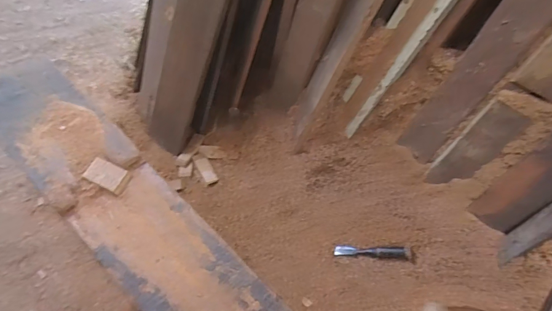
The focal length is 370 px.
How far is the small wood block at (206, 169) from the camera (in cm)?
141.3
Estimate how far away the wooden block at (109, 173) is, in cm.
71.8
